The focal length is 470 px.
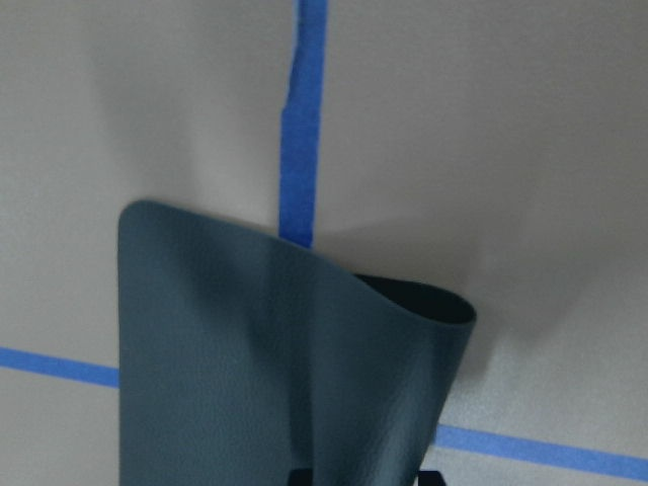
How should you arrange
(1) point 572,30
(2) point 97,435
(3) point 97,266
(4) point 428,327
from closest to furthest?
(1) point 572,30
(4) point 428,327
(3) point 97,266
(2) point 97,435

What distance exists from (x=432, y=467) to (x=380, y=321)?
7.3cm

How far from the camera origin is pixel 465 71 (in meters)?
0.11

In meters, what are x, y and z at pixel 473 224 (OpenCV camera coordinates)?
(0.039, -0.005, 0.123)

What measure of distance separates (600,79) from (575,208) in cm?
3.1

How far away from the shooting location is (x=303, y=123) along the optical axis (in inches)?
4.65

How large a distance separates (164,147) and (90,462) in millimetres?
151

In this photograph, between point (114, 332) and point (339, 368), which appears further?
point (114, 332)

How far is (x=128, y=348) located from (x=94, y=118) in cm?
7.9

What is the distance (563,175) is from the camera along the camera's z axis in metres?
0.11

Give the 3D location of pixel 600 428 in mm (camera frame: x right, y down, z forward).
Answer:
(87, 59, 146)

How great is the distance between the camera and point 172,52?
0.380 ft

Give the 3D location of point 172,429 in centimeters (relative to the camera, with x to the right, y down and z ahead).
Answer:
(-5.5, 6.8, 16.9)

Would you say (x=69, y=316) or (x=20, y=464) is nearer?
(x=69, y=316)

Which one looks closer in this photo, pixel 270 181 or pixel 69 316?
pixel 270 181

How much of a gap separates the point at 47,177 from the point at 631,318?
17.2cm

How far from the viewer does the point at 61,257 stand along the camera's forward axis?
15.2 centimetres

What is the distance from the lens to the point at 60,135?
5.18 inches

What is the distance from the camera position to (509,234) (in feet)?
0.40

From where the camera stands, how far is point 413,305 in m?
0.13

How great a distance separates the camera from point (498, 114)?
0.11 m

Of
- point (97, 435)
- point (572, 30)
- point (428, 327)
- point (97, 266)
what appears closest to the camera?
point (572, 30)
